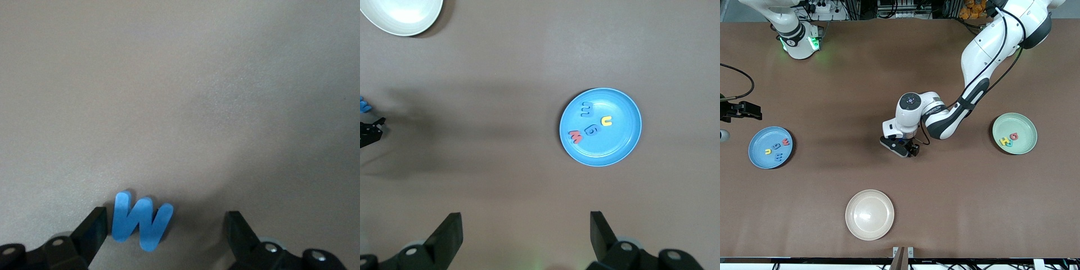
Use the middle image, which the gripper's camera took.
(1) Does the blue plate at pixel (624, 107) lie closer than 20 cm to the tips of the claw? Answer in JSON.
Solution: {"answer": false}
